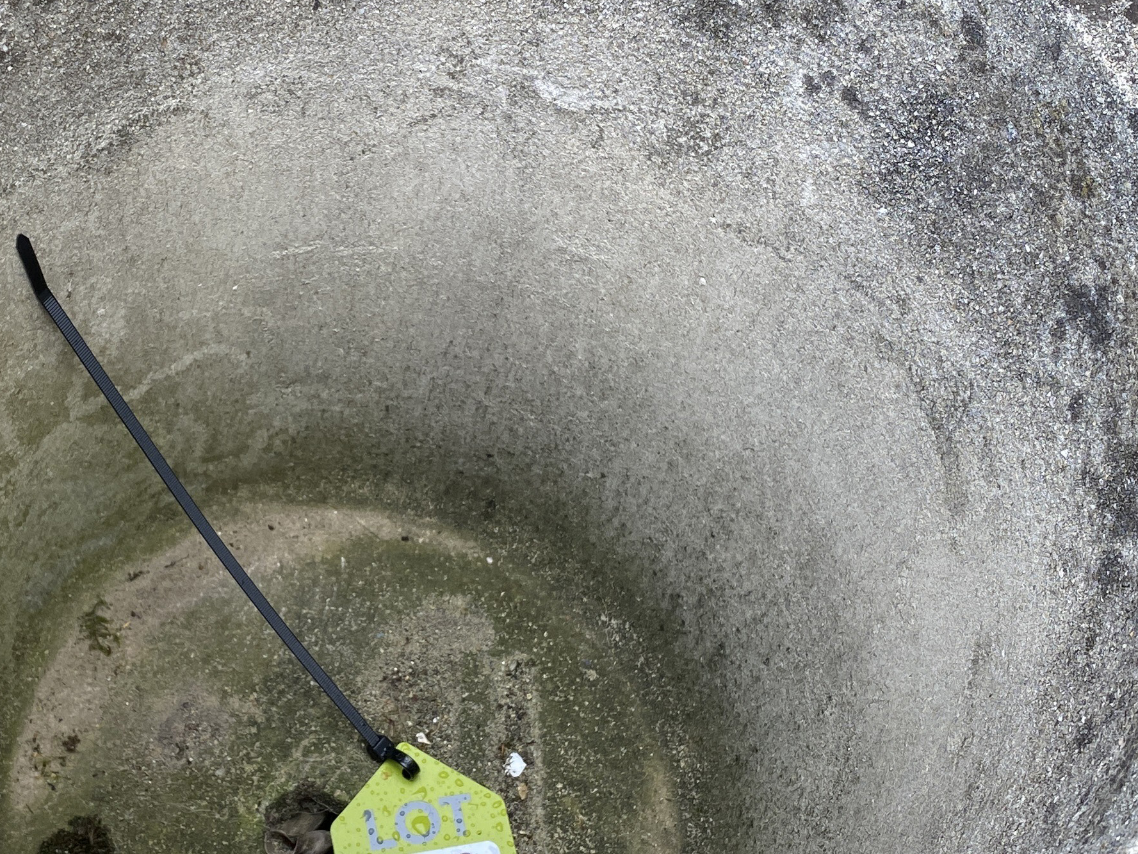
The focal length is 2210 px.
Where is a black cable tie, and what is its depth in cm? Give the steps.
Position in the image: (204, 525)
Endpoints: (18, 236), (403, 776)
Size in the image = √((403 - 18)² + (776 - 236)²) = 663 px
Physical size ≈ 16.8 cm
Depth = focal length × physical size / size in the image = 2210 × 16.8 / 663 = 56.0 cm
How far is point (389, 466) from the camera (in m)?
0.611
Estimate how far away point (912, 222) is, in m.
0.482
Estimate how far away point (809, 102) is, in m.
0.491
